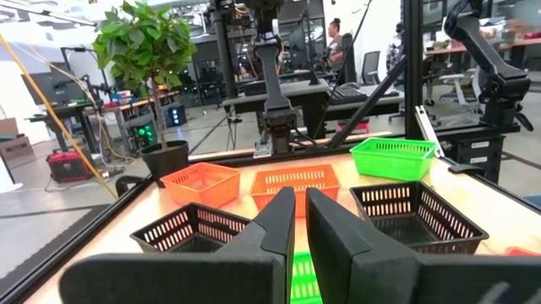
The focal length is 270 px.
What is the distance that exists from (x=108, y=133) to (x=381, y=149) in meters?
4.81

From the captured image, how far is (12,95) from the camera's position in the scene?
148.34 inches

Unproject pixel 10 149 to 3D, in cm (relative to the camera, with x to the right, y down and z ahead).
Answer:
(-384.8, -7.7, 397.6)

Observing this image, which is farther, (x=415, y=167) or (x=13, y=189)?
(x=13, y=189)

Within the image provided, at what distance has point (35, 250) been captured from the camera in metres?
2.10

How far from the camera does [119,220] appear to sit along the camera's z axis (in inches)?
21.79

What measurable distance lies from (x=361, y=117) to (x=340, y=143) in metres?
0.09

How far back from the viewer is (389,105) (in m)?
0.99

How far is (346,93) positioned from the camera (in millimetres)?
1255

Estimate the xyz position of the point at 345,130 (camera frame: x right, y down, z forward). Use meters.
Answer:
(0.209, -0.069, 0.789)

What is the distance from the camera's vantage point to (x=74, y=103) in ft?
12.66

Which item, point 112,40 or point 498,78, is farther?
point 498,78

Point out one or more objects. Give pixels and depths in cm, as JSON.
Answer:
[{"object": "person", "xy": [336, 42], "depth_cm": 356.7}]

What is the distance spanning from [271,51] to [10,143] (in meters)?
4.97

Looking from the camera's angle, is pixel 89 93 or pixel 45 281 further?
pixel 89 93

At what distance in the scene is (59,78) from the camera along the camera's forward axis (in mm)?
3823

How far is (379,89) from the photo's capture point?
0.76 meters

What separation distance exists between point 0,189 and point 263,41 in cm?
442.0
